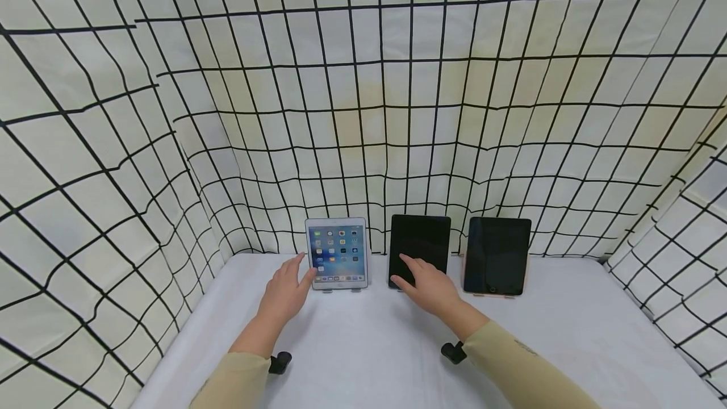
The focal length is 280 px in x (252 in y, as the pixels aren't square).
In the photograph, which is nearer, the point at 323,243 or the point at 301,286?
the point at 301,286

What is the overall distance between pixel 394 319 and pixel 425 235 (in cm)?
21.4

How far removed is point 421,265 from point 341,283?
0.702 ft

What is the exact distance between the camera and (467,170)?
0.611 meters

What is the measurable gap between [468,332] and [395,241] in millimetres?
251

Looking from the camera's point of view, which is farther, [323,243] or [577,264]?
[577,264]

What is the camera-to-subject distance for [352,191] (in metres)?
0.667

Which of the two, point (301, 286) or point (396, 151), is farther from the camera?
point (396, 151)

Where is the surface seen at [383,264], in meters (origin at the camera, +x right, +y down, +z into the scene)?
(0.018, 0.174, 0.714)

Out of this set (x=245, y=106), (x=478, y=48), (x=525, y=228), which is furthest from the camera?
(x=525, y=228)

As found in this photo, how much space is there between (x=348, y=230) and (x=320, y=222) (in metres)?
0.066

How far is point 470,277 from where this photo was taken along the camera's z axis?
0.652 metres

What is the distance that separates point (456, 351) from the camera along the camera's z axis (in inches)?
19.17

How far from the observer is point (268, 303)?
48.9 centimetres

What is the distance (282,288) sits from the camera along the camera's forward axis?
0.512 meters

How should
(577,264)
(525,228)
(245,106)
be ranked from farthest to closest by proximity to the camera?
1. (577,264)
2. (525,228)
3. (245,106)

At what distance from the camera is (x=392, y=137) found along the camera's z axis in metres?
0.578

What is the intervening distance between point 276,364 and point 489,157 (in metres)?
0.610

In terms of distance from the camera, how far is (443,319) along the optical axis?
1.571 ft

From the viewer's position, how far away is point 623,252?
668mm

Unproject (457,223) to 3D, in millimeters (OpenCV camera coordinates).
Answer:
(205, 54, 698)

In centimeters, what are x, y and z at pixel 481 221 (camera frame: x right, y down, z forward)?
(23.6, 4.3, 62.2)

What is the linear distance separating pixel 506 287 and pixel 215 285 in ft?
2.258
